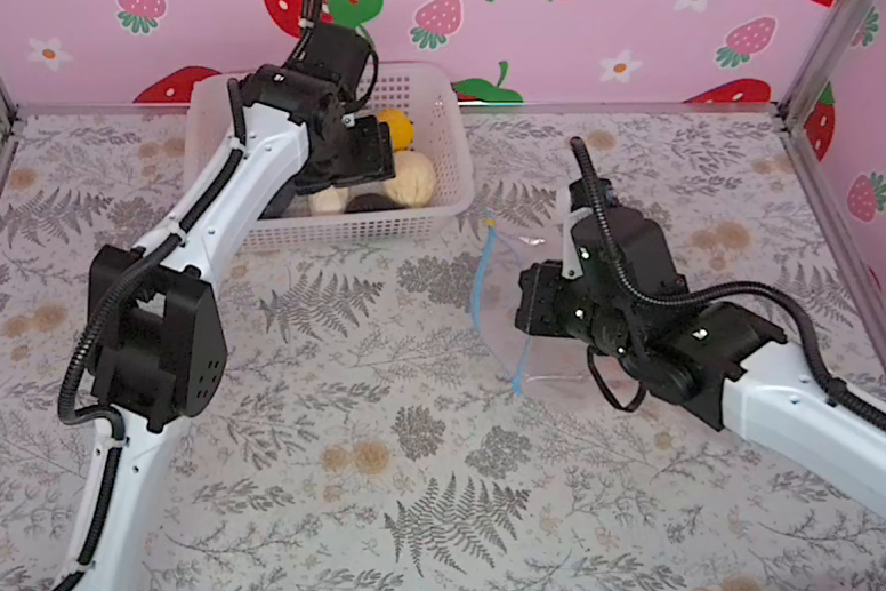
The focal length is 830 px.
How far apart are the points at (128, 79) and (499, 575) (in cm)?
82.9
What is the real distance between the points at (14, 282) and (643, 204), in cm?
83.2
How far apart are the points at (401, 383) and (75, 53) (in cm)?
67.0
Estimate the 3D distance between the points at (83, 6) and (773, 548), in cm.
104.7
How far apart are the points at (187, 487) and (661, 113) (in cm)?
84.3
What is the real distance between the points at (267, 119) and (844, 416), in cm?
46.6
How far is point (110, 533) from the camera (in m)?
0.641
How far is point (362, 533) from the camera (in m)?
0.859
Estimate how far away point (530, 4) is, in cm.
114.1
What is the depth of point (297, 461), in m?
0.906
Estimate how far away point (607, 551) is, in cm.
84.4
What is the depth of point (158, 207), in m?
1.130
